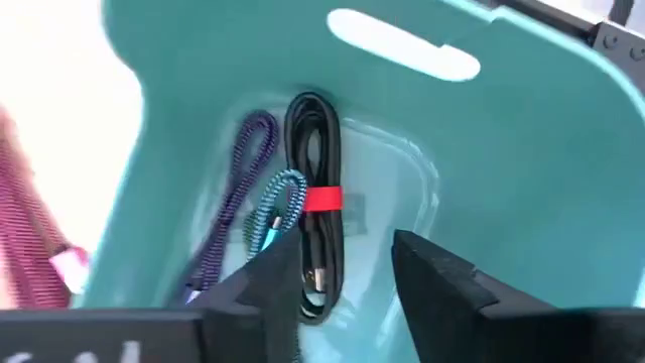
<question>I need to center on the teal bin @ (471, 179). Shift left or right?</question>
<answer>right</answer>
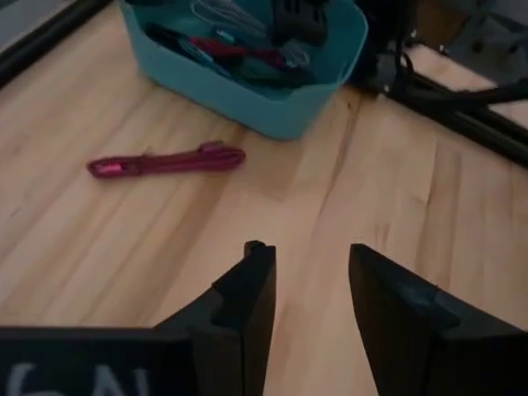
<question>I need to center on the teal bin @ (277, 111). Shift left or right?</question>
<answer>left</answer>
